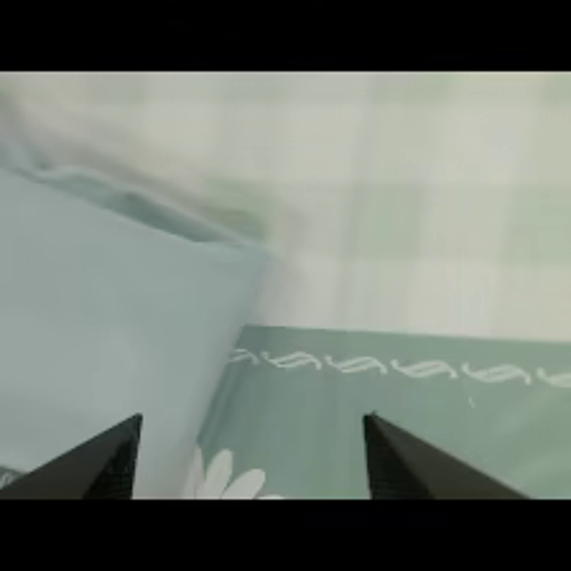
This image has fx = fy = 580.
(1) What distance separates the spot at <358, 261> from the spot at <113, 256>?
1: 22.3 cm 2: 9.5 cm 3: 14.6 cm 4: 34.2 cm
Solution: 3
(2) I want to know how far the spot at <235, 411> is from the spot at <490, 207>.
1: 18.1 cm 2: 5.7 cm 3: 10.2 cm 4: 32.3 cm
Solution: 1
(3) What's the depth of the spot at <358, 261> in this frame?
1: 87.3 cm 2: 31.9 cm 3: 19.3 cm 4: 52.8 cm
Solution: 2
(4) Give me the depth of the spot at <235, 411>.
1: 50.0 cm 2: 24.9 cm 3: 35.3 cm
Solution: 3
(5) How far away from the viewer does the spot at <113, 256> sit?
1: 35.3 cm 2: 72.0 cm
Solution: 1
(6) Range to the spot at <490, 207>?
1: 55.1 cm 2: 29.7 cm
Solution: 2
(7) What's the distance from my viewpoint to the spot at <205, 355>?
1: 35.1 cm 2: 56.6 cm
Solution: 1
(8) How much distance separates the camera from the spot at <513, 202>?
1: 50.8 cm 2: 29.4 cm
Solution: 2
